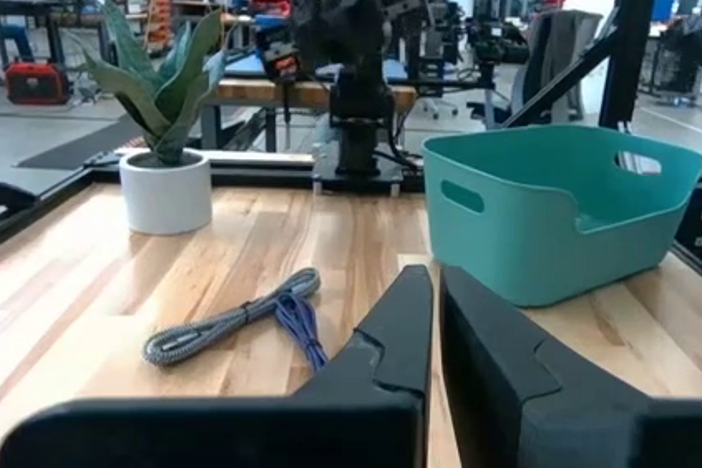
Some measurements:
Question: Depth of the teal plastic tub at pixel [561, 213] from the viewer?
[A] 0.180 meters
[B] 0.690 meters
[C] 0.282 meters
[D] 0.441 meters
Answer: D

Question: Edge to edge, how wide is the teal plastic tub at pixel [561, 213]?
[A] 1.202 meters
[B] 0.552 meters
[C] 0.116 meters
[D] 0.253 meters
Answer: D

